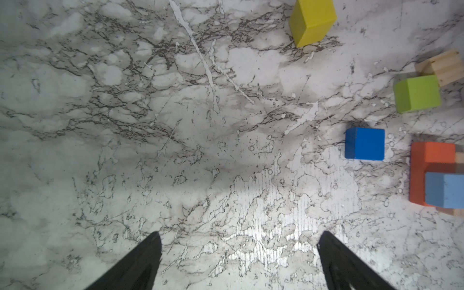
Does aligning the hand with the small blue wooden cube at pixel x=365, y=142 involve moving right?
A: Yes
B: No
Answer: A
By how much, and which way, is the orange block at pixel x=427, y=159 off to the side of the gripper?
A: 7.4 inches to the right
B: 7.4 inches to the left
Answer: A
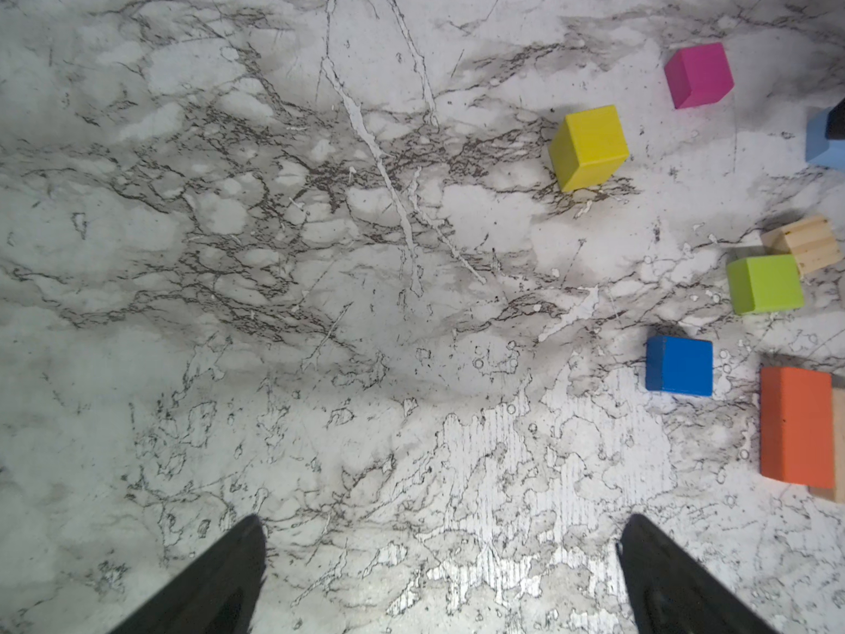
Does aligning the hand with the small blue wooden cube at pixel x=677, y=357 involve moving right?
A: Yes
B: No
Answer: A
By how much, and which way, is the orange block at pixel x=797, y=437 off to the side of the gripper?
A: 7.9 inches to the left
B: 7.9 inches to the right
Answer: B
